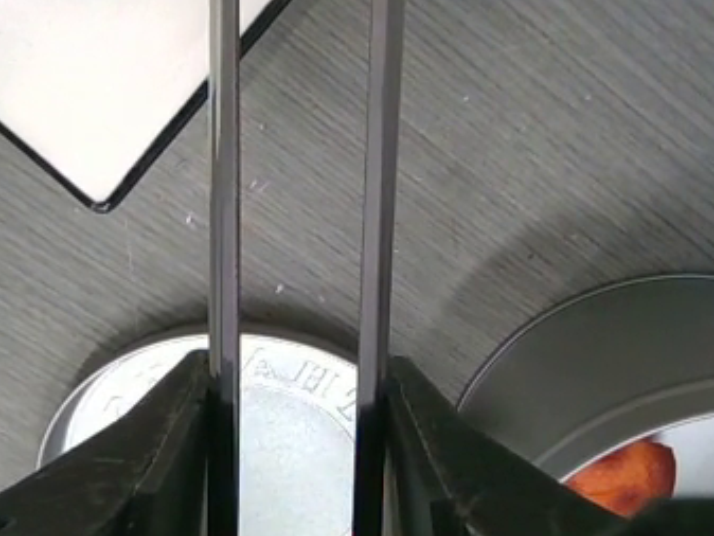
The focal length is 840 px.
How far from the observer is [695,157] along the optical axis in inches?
9.33

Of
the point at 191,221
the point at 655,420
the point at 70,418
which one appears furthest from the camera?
the point at 70,418

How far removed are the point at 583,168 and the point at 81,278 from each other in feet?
0.498

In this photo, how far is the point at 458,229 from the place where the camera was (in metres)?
0.246

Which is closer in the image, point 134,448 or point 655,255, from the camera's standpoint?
point 134,448

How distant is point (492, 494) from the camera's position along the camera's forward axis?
0.083 metres

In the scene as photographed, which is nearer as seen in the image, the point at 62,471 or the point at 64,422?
the point at 62,471

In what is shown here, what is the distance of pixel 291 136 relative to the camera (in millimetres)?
232

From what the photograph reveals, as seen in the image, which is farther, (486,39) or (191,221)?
(191,221)

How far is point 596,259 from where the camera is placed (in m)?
0.251

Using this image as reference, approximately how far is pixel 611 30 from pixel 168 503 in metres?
0.183

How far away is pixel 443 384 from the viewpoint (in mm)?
270

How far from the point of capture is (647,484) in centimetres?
26.2

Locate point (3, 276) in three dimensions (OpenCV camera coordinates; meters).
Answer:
(-0.109, 0.003, 0.250)

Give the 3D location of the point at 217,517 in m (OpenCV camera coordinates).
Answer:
(-0.020, 0.037, 0.121)

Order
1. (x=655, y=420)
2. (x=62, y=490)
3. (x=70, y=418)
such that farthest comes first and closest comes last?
(x=70, y=418) → (x=655, y=420) → (x=62, y=490)

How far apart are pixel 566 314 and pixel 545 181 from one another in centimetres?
4.3

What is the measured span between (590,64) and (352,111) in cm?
6.4

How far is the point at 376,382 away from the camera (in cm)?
12.8

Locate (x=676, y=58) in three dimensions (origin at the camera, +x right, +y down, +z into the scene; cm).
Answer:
(8.5, -5.6, 22.5)

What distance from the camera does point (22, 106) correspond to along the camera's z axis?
0.674ft

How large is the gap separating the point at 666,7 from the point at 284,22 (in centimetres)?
9.9

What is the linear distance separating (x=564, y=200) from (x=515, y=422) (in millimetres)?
65
